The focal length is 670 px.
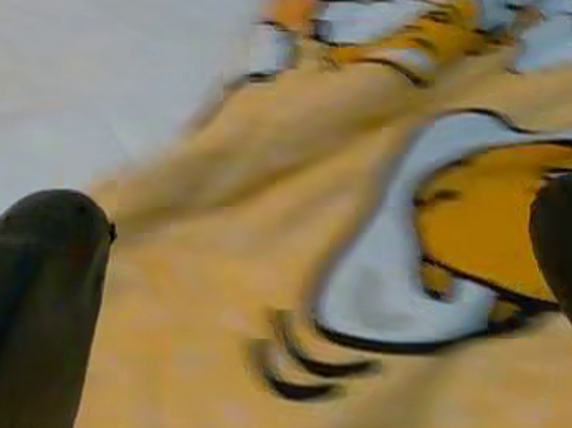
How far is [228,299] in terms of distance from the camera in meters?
0.283

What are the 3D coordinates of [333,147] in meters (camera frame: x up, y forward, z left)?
(0.036, 0.361, -0.025)

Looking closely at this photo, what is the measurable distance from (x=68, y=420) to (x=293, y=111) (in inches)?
11.71

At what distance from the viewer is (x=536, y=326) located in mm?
299

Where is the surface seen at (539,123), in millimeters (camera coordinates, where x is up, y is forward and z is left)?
(60, 439, -167)

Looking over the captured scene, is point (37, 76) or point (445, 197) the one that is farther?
point (37, 76)

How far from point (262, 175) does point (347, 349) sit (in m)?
0.102

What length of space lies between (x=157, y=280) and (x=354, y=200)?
0.109 metres

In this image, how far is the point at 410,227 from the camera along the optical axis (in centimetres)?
33.1

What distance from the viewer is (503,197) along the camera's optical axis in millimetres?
359

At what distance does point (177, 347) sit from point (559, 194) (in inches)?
7.68

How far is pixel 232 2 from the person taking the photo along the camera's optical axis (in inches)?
23.99

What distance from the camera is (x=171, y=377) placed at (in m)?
0.258

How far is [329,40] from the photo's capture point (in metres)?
0.470

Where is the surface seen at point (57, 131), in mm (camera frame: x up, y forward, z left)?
(54, 434, 150)

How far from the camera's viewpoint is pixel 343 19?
506mm

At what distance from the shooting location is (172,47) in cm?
53.4

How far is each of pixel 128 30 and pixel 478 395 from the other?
0.416m

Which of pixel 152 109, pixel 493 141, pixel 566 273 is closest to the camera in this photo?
pixel 566 273

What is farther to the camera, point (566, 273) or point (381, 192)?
point (381, 192)

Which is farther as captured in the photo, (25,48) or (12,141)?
(25,48)

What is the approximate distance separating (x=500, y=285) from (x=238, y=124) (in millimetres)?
152

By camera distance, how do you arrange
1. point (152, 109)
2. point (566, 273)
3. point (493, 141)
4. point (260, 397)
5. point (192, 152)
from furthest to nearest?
point (152, 109), point (493, 141), point (192, 152), point (260, 397), point (566, 273)
